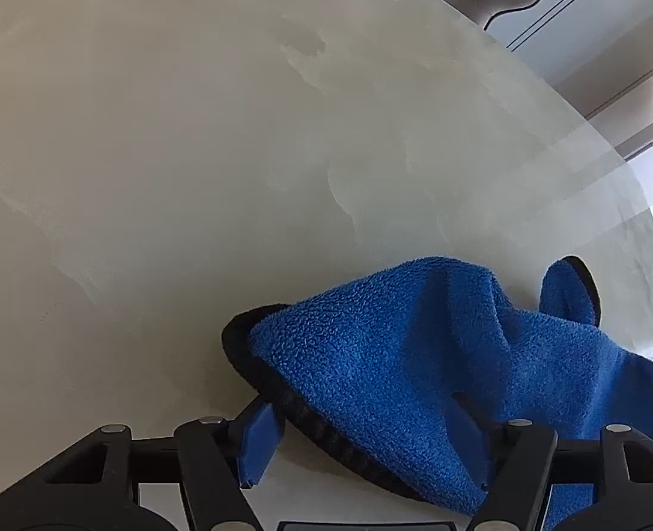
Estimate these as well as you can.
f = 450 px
(1) From this vantage point, how far off is point 393,152? Measure in meters. Just the number.
Solution: 0.266
(2) What's the distance to point 479,359 from the camera position? Measure in meters. Just the number.
Solution: 0.187
(3) Find the real distance, not the image one, between point 479,359 and point 213,157. Measure in meters. Just the number.
Solution: 0.151
(4) How far is point 393,152 located from point 416,347? Measure in meters. Just the number.
Solution: 0.134
